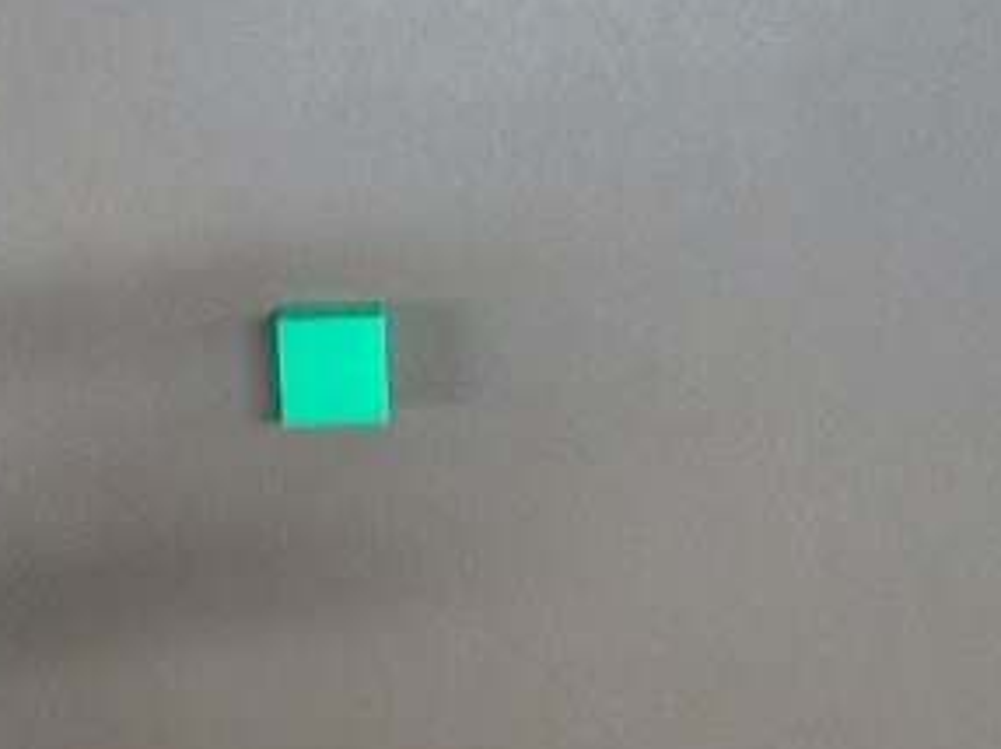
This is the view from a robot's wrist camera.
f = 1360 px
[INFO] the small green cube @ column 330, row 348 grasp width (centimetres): 3.6
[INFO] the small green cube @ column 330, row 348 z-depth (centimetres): 44.5
